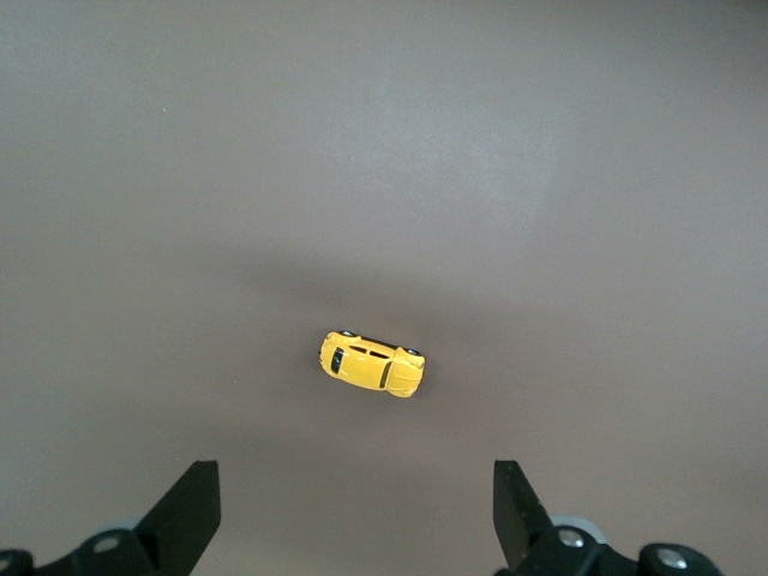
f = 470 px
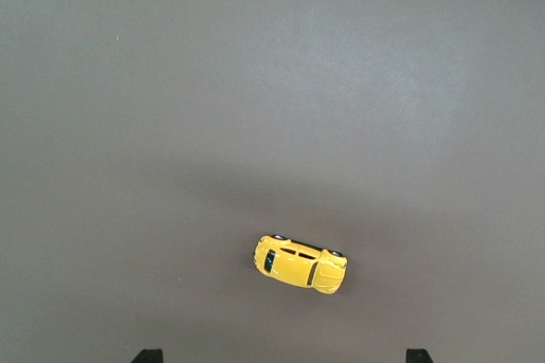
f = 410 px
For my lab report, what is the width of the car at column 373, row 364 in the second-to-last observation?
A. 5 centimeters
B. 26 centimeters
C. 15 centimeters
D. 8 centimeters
A
